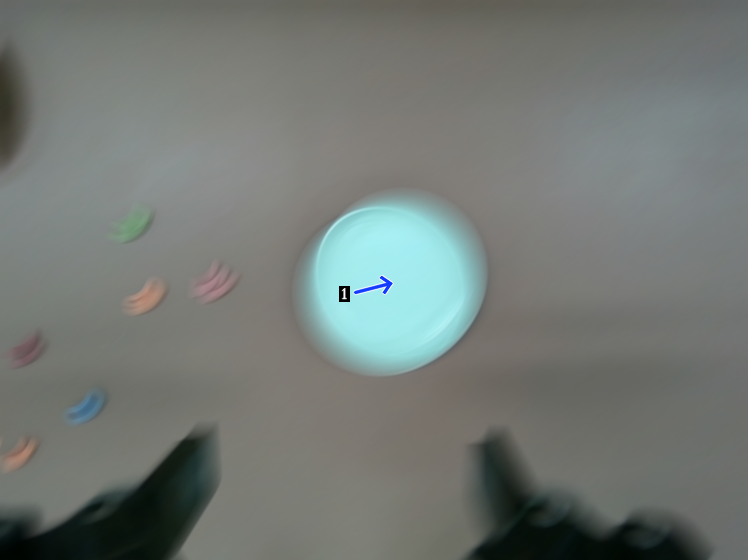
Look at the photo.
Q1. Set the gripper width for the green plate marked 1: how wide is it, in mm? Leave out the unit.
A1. 200

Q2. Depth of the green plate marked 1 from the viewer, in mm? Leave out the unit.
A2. 544

